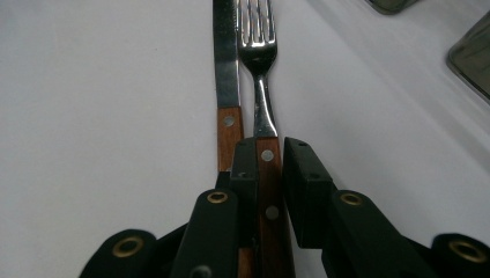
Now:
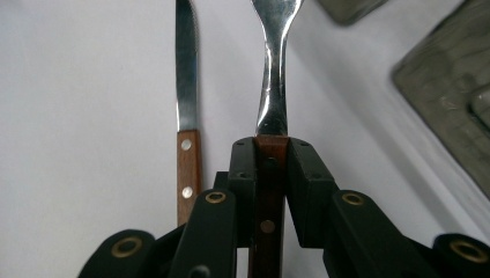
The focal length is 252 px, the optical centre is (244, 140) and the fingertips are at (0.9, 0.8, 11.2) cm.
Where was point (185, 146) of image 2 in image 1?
[228, 122]
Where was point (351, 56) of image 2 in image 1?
[402, 41]
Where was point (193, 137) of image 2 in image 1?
[236, 113]
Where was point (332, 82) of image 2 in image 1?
[384, 65]
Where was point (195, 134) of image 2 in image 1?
[239, 111]
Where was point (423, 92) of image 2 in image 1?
[487, 74]
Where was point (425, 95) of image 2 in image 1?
[489, 77]
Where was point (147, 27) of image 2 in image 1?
[184, 12]
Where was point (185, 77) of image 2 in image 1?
[224, 55]
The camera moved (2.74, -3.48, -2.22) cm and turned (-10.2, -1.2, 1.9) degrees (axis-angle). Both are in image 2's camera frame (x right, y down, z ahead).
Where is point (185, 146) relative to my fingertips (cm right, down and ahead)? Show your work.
Match in image 1: (228, 122)
Lens distortion: small
Corrected for the turn = (228, 122) rotated by (10.2, 1.2, -1.9) degrees = (232, 76)
Parallax in y = 76 - 146 = -70 px
Pixels from centre = 76 - 140 = -64 px
Depth = (focal length · move down - pixels from centre · move ahead) / parallax = (252 · (-3.48) - (-64) · (-2.22)) / (-70) = (-876.96 - 142.08) / (-70) = -1019.04 / (-70) = 14.6 cm
Right of the camera = (x - centre x) · depth / focal length = (185 - 244) · 14.6 / 252 = -3.4 cm
Down from the camera = (y - centre y) · depth / focal length = (146 - 140) · 14.6 / 252 = 0.3 cm
Offset = (right, down, depth) - fingertips = (-3.4, 0.3, 14.6) - (0.9, 0.8, 11.2) = (-4.3, -0.5, 3.4) cm
Between the fingers? no
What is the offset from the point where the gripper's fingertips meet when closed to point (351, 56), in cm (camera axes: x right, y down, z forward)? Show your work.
Match in image 1: (402, 41)
Lens distortion: small
Corrected for the turn = (402, 41) rotated by (10.2, 1.2, -1.9) degrees = (421, -23)
Parallax in y = -23 - 56 = -79 px
Pixels from centre = -23 - 140 = -163 px
Depth = (focal length · move down - pixels from centre · move ahead) / parallax = (252 · (-3.48) - (-163) · (-2.22)) / (-79) = (-876.96 - 361.86) / (-79) = -1238.82 / (-79) = 15.7 cm
Right of the camera = (x - centre x) · depth / focal length = (351 - 244) · 15.7 / 252 = 6.7 cm
Down from the camera = (y - centre y) · depth / focal length = (56 - 140) · 15.7 / 252 = -5.2 cm
Offset = (right, down, depth) - fingertips = (6.7, -5.2, 15.7) - (0.9, 0.8, 11.2) = (5.8, -6.0, 4.5) cm
Between the fingers? no
